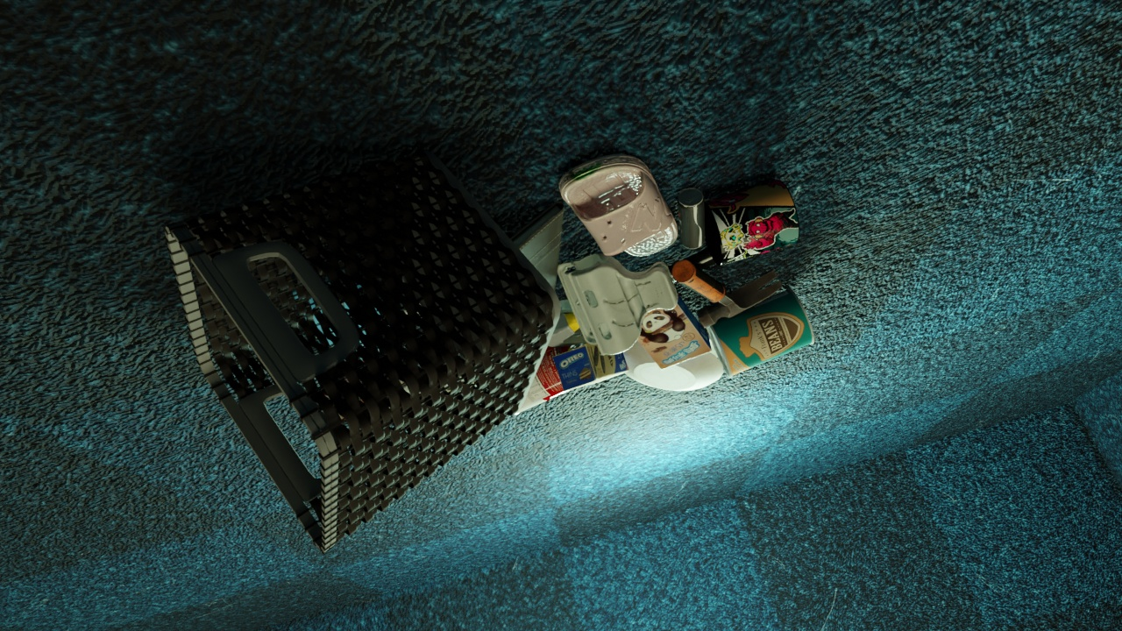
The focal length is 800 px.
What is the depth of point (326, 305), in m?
0.934
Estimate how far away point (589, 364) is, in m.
1.208
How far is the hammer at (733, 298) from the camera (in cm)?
113.7
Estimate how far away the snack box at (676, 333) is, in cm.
121.6
